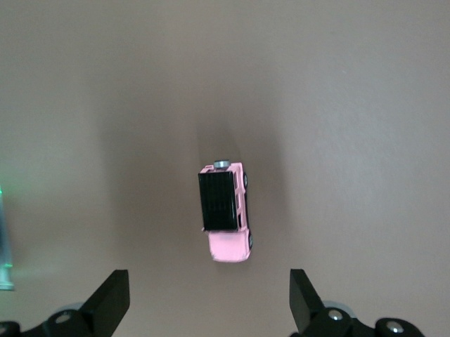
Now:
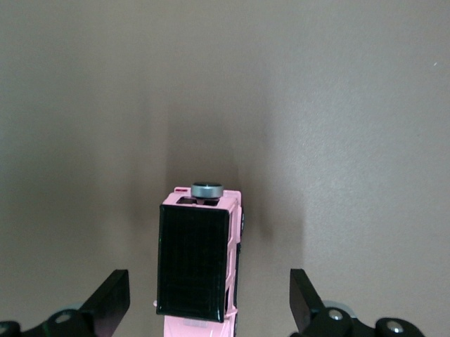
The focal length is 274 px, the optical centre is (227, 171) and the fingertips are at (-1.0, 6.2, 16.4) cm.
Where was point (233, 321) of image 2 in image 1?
[247, 236]
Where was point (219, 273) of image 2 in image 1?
[232, 204]
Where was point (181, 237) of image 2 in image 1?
[210, 187]
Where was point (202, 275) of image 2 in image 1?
[223, 206]
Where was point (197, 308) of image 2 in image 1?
[223, 225]
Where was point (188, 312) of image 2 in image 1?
[219, 227]
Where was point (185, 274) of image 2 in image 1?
[214, 207]
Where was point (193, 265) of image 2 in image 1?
[219, 200]
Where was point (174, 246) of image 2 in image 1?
[207, 192]
